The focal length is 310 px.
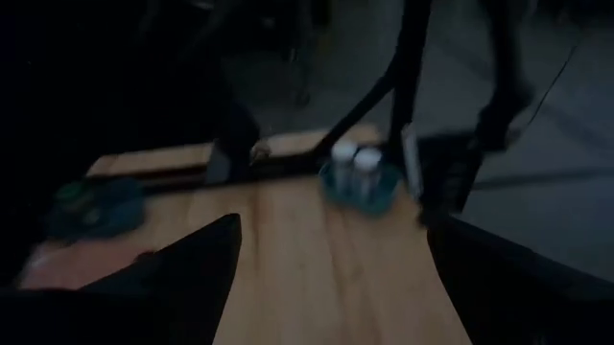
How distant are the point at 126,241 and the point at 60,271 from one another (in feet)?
0.357

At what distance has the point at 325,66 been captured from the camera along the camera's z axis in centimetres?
323.1

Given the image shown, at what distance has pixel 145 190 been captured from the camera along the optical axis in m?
0.714

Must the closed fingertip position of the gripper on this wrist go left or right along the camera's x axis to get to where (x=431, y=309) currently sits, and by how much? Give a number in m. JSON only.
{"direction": "right", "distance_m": 0.176}

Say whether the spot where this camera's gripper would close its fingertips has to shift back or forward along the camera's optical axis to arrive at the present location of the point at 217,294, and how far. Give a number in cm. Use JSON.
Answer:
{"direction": "back", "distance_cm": 2.4}

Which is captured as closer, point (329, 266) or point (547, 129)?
point (329, 266)

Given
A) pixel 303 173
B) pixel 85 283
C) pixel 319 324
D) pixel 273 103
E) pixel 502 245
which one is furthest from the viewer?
pixel 273 103

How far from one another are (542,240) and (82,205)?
6.422ft

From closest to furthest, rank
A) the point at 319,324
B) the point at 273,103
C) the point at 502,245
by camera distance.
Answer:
the point at 502,245 < the point at 319,324 < the point at 273,103

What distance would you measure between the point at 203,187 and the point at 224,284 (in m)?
0.672

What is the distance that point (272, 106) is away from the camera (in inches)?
104.46

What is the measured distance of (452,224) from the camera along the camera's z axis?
95 millimetres

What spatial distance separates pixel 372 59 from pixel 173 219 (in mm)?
3071

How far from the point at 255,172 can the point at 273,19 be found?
457mm

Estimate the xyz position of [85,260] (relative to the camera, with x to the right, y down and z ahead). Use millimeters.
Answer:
(-400, 152, 551)

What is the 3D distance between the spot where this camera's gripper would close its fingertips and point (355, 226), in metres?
0.511

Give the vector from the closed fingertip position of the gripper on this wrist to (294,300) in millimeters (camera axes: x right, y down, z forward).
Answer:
(-34, 181, 386)

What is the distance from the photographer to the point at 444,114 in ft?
7.693

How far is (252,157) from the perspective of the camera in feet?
2.382

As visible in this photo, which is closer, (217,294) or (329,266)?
(217,294)

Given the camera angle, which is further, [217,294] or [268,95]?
[268,95]

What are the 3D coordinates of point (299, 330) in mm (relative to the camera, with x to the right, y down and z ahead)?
(-14, 230, 459)

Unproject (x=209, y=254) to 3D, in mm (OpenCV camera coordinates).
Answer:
(-25, 20, 79)

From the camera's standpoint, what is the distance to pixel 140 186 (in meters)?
0.681

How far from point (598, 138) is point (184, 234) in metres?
2.938

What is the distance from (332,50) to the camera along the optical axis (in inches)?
136.80

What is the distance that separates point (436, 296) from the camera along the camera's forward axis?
1.594 ft
